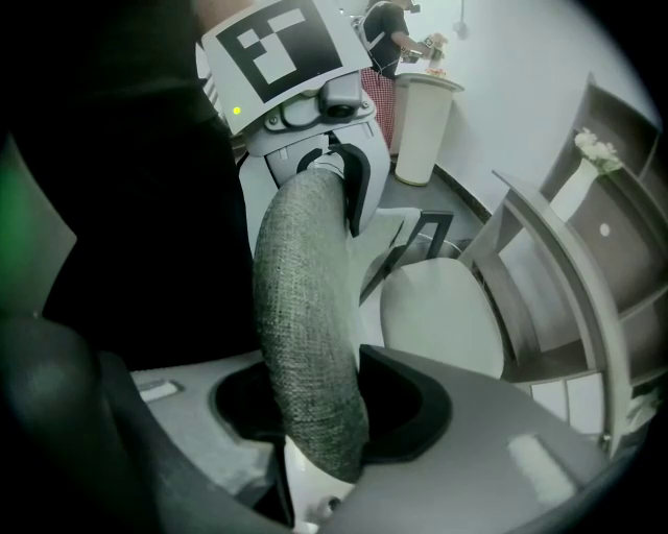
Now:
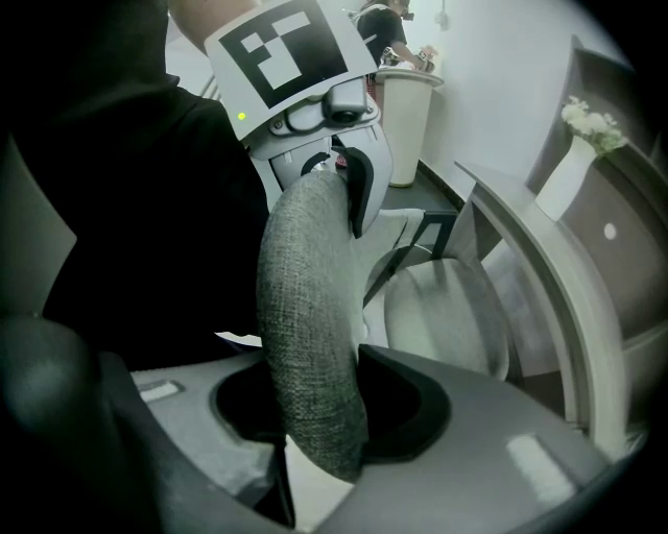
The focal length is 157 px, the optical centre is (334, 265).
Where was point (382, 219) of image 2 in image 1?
moved
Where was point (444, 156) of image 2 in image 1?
[458, 159]
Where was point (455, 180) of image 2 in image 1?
[467, 181]
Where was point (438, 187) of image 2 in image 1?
[450, 187]
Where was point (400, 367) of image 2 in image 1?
on the gripper
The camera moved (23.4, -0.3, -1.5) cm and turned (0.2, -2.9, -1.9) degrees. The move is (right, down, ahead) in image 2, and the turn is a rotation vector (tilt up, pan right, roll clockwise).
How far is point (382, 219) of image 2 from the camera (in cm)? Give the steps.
In image 1: it moved, so can't triangulate
Depth by eye ≈ 18.4 cm
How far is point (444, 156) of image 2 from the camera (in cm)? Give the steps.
In image 1: (458, 159)
Lens distortion: too large to triangulate
Depth by eye ≈ 93.3 cm
